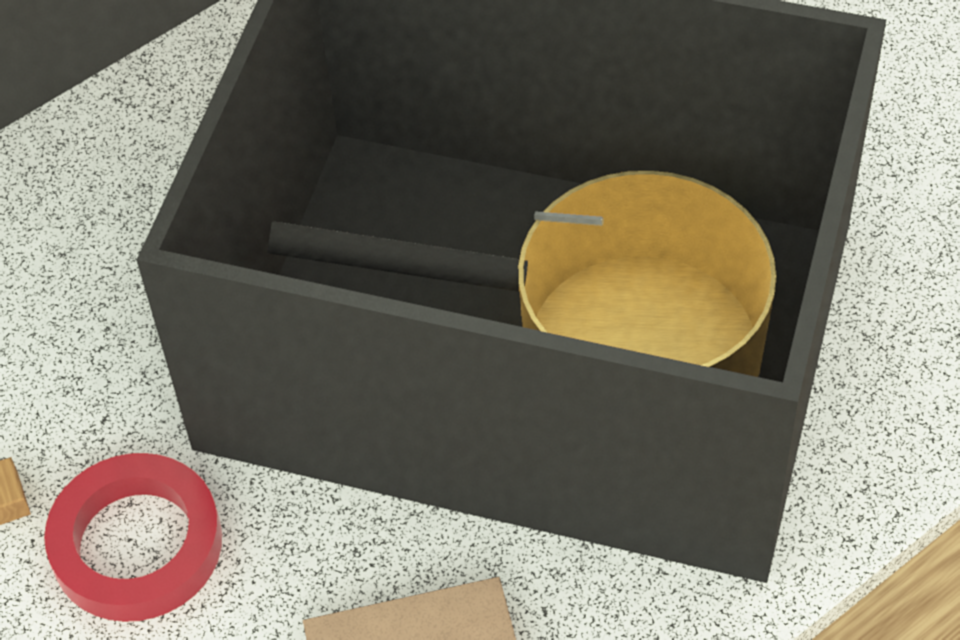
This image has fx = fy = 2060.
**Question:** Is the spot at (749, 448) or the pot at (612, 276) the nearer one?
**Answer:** spot at (749, 448)

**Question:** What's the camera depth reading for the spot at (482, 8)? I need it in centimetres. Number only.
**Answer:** 140

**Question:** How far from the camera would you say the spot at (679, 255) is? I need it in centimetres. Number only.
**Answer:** 147

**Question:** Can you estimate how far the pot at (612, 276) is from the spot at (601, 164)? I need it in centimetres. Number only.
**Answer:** 9

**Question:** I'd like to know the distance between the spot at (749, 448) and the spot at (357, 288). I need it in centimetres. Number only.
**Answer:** 38

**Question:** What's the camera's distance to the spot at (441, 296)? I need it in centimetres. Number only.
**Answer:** 147

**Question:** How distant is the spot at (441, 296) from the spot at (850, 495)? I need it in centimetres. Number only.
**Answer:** 32

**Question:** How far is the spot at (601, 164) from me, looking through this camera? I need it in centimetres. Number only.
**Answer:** 150

